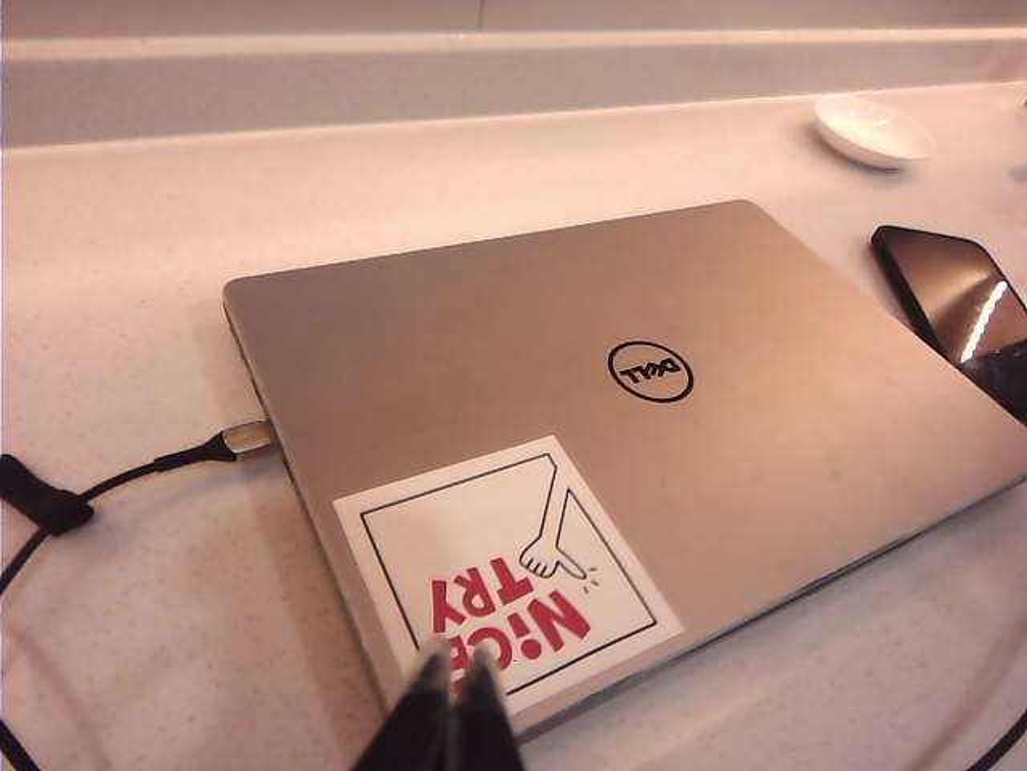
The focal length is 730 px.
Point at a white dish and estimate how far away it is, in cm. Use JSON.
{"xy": [864, 129], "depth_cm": 62.5}
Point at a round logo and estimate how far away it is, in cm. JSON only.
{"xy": [653, 373], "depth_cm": 33.2}
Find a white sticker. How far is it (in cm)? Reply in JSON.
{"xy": [493, 550], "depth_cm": 25.1}
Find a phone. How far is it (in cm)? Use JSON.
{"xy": [960, 304], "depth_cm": 44.5}
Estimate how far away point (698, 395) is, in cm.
32.7
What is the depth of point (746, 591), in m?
0.258
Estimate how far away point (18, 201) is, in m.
0.370
